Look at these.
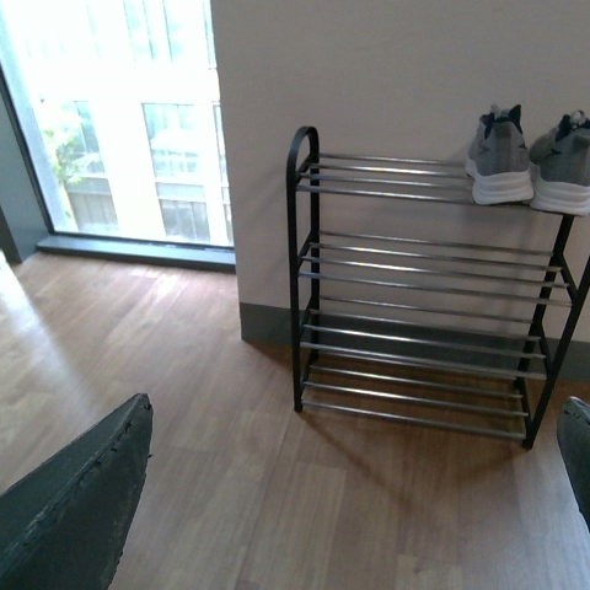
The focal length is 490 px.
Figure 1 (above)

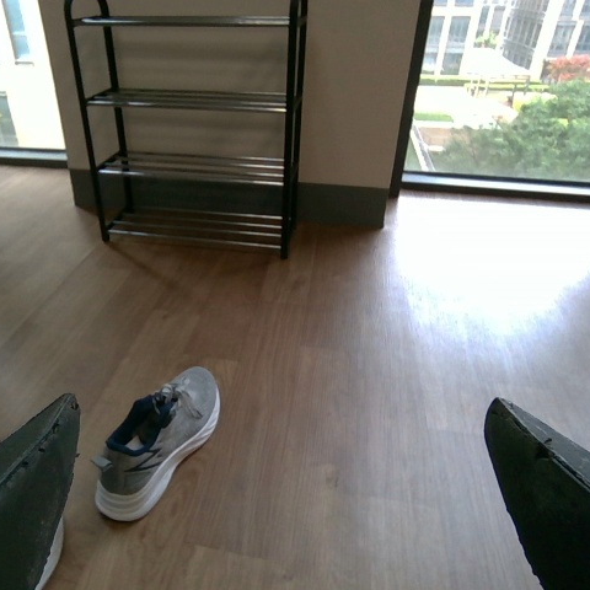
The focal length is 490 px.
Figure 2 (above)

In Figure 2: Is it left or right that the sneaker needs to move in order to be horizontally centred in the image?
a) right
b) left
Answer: a
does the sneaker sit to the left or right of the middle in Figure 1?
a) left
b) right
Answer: b
